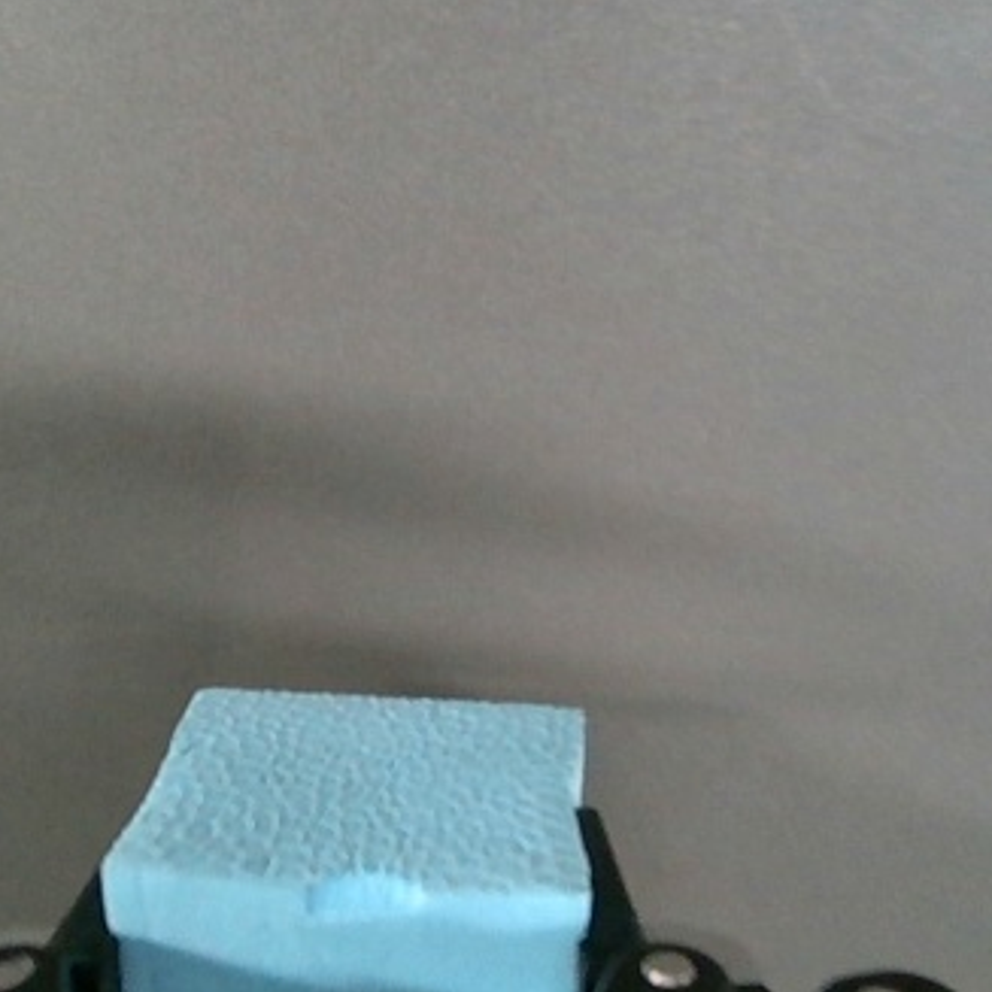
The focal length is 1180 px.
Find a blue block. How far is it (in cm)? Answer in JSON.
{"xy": [344, 878], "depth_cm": 12.5}
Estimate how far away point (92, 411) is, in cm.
21.4
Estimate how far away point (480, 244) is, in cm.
20.5
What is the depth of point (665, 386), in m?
0.208
